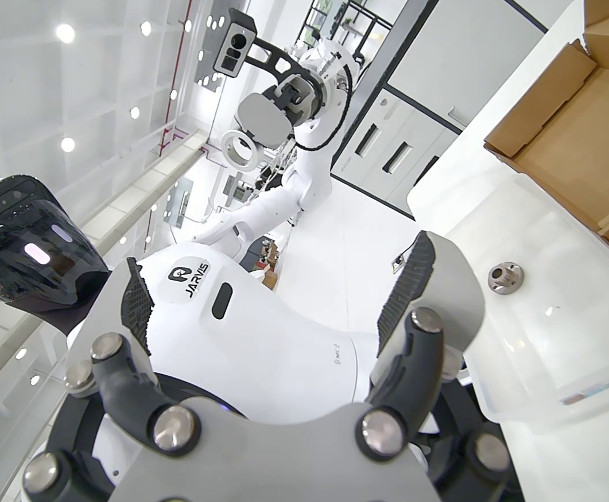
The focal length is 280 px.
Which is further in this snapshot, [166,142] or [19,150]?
[166,142]

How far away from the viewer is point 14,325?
3139 millimetres

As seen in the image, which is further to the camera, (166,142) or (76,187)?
(166,142)

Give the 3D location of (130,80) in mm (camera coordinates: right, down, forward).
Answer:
(-2935, -2842, 4199)

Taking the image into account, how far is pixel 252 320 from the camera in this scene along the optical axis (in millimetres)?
439

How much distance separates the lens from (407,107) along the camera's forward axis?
0.911 metres

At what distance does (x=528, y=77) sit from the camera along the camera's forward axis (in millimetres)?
605

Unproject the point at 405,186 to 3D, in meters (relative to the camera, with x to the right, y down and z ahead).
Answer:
(0.383, -0.250, 1.092)

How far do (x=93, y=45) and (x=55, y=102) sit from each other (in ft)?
3.251

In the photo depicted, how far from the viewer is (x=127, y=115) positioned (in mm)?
4417

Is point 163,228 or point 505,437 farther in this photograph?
point 163,228

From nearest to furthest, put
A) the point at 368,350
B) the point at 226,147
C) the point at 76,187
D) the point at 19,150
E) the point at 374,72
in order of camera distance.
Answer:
the point at 226,147
the point at 368,350
the point at 374,72
the point at 19,150
the point at 76,187

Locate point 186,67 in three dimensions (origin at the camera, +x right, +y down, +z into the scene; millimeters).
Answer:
(-2381, -3661, 5134)

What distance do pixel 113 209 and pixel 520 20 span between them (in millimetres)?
5432

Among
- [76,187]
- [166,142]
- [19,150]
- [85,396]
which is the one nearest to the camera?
[85,396]

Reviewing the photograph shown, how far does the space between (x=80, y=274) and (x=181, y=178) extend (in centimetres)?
604.5

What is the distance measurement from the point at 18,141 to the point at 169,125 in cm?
307.5

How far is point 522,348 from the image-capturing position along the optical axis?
0.402 meters

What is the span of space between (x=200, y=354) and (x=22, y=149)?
4595 mm

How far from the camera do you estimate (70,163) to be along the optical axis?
3761 mm

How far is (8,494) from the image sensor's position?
3.242 m

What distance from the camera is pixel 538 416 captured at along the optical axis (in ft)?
1.143

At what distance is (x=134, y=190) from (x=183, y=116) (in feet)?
7.342
